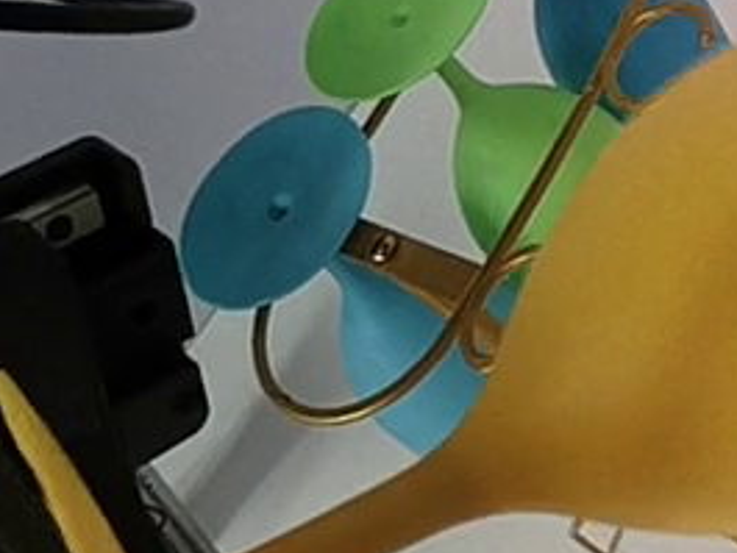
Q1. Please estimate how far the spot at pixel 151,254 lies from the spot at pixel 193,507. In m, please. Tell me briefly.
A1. About 0.663 m.

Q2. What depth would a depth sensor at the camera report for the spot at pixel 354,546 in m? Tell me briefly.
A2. It's roughly 0.118 m from the lens.

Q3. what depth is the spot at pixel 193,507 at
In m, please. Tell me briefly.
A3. About 0.815 m.

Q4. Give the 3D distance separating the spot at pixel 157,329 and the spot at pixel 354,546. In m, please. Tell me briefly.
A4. It's about 0.096 m.

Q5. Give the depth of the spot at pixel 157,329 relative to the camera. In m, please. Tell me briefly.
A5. It's 0.201 m away.

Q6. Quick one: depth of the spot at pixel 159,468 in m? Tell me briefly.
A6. 0.882 m, roughly.

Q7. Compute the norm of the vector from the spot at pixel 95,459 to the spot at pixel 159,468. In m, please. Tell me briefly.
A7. It comes to 0.774 m.

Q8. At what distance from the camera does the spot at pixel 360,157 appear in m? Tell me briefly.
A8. Its depth is about 0.291 m.

